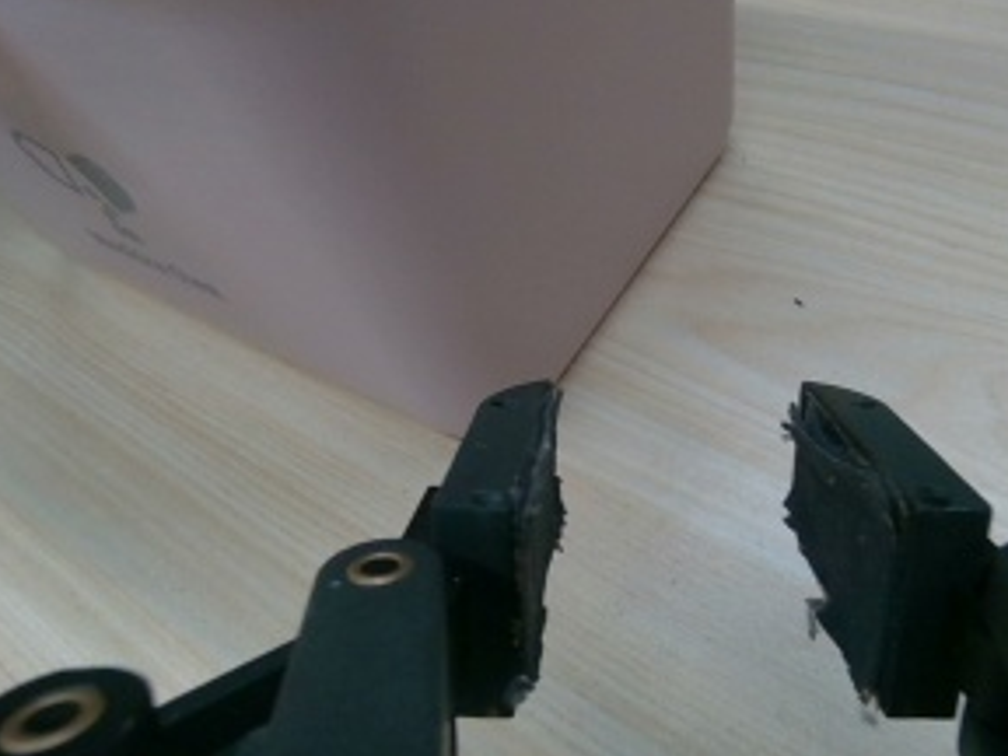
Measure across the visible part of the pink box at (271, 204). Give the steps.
True size ~ 20.0 cm
Opposite edges: (19, 204), (680, 204)
Apparent size = 680 - 19 = 661 px
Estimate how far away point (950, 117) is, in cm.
24.6
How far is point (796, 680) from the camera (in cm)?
15.3
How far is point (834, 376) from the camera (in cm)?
19.4
